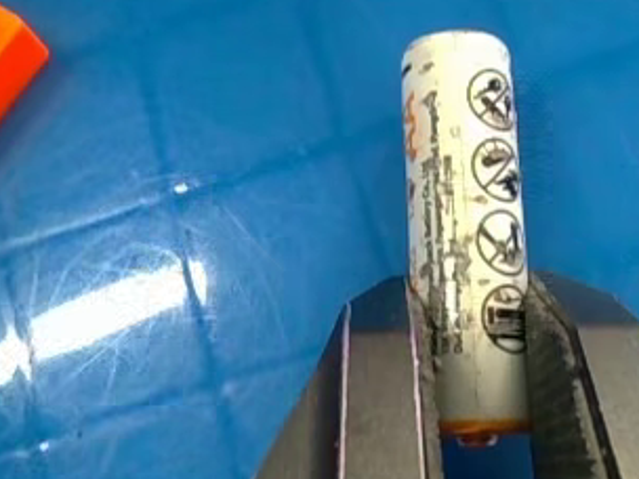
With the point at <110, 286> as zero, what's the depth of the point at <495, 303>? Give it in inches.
about -1.0 inches
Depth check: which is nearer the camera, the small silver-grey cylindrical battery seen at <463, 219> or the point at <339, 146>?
the small silver-grey cylindrical battery seen at <463, 219>
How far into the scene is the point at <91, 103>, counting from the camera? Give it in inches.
about 5.0 inches
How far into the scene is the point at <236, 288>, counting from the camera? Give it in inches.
about 4.5 inches
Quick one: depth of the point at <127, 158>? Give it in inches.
about 4.9 inches
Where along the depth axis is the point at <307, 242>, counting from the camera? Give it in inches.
about 4.6 inches
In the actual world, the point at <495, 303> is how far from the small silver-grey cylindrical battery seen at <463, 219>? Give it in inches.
about 0.4 inches
